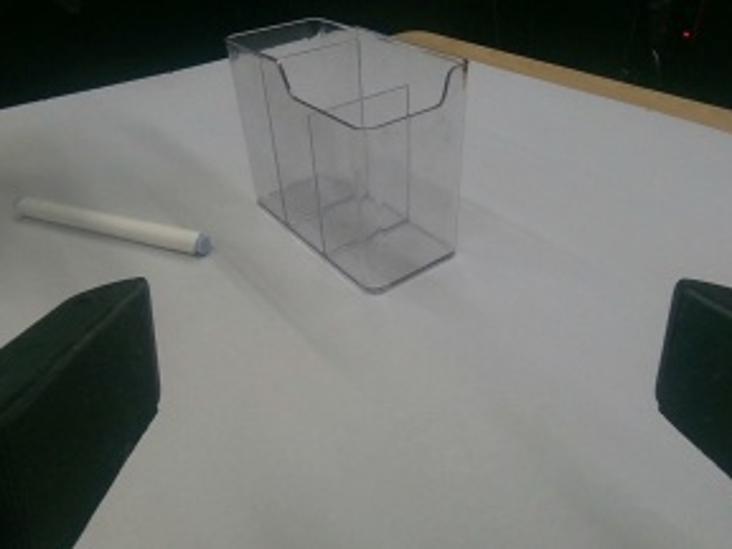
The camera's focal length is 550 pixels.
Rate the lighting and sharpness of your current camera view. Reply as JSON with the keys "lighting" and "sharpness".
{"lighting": "dim", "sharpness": "slightly soft"}
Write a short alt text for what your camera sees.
Clear divided holder and white marker-like stick on a white tabletop
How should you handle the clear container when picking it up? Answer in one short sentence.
Grip it gently, as its thin plastic walls could crack under too much force.
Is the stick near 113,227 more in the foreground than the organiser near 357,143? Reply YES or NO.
NO
